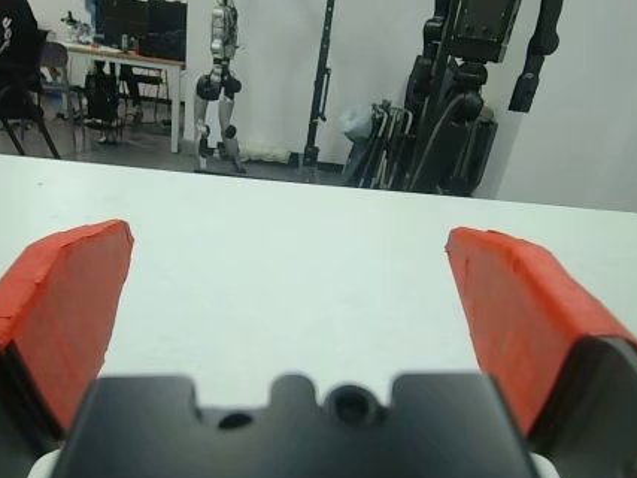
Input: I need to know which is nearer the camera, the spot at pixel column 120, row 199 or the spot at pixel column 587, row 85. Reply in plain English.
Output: I'd say the spot at pixel column 120, row 199.
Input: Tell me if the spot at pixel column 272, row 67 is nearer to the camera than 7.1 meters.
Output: yep
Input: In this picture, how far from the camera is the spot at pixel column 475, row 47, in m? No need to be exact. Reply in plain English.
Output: Estimated at 2.3 meters.
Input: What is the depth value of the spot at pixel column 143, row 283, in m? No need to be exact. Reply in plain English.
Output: Estimated at 0.3 meters.
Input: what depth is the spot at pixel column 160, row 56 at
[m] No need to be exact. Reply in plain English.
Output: Around 3.7 meters.
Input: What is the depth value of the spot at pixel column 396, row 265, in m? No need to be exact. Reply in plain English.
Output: The camera is 0.4 meters from the spot at pixel column 396, row 265.
